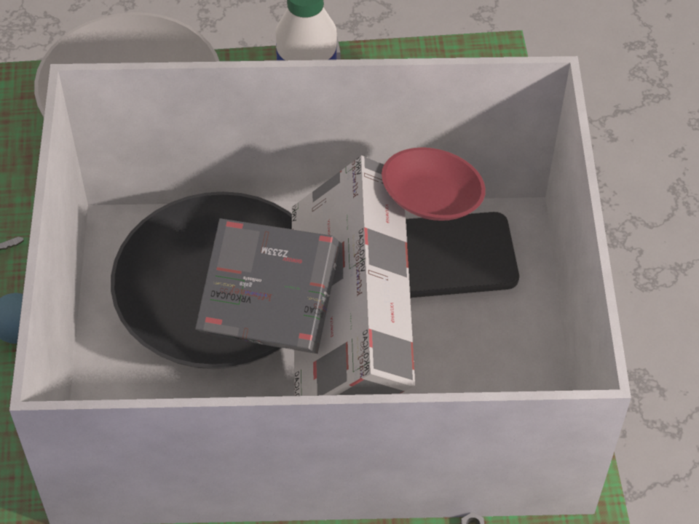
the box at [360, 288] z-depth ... 107.1 cm
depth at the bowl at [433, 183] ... 113.7 cm
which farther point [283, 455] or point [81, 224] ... point [81, 224]
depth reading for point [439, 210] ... 111.6 cm
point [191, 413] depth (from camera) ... 97.3 cm
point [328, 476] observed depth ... 105.0 cm
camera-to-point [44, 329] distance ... 105.8 cm
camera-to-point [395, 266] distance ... 109.2 cm
